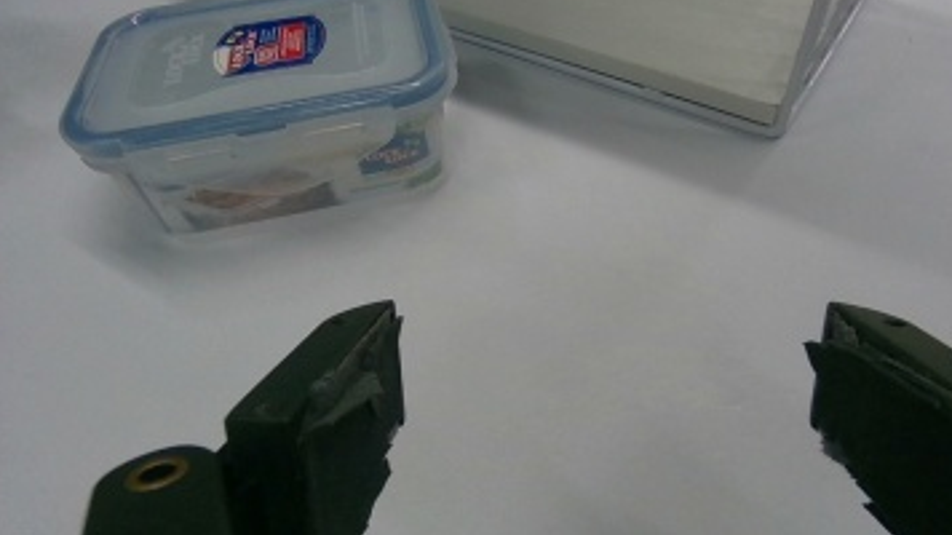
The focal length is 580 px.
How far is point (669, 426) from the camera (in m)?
0.168
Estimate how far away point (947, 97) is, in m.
0.259
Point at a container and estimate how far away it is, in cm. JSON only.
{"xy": [266, 105], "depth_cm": 18.5}
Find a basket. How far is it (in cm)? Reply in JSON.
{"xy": [739, 52], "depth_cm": 25.9}
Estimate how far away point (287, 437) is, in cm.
6.5
